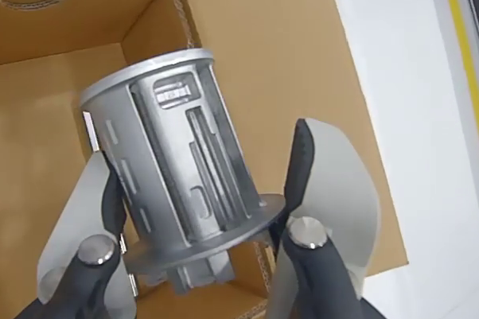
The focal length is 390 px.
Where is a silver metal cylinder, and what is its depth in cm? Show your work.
Pixel: (171, 144)
Edges: (154, 57), (220, 280)
Size in the image = √((220 - 154)² + (280 - 57)²) = 233 px
Physical size ≈ 6.4 cm
Depth = focal length × physical size / size in the image = 390 × 6.4 / 233 = 10.7 cm
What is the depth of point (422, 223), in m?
1.693
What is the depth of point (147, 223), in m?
0.109
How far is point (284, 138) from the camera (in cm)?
32.7
